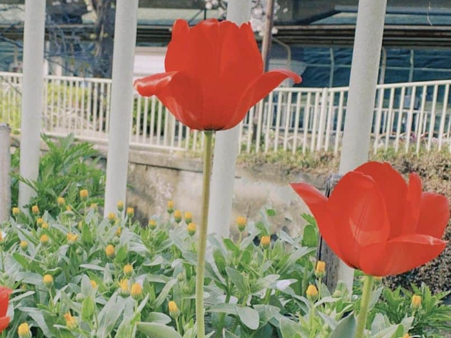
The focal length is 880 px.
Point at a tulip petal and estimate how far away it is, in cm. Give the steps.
Location: (399, 254)
Endpoints: (359, 264), (445, 243)
Span in pixels = sqrt((445 - 359)^2 + (264 - 243)^2) = 89 px
Actual span: about 5.0 cm
Distance from the camera = focal length * actual span / span in pixels = 880 * 5.0 / 89 = 49.4 cm
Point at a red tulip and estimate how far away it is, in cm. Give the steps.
Location: (212, 74)
Endpoints: (135, 87), (297, 74)
Span in pixels = sqrt((297 - 135)^2 + (87 - 74)^2) = 163 px
Actual span: about 10.0 cm
Distance from the camera = focal length * actual span / span in pixels = 880 * 10.0 / 163 = 54.0 cm
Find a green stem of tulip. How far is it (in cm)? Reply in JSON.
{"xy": [203, 245], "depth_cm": 56.3}
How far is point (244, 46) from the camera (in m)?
0.539
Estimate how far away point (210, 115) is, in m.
0.545
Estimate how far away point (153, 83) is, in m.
0.515
